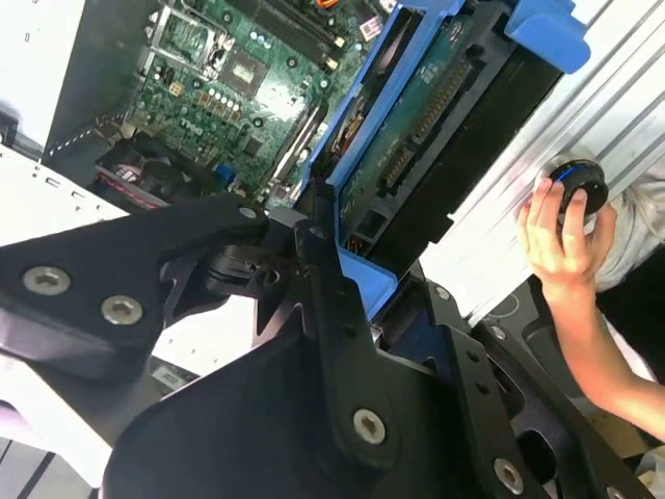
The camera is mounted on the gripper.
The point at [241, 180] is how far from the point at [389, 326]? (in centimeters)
40.2 centimeters
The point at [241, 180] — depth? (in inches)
19.5 inches
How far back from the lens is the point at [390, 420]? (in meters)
0.066 meters
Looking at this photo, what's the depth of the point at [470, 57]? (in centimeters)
10.1 centimeters
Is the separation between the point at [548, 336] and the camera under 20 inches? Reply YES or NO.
NO
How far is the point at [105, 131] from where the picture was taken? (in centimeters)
41.0 centimeters
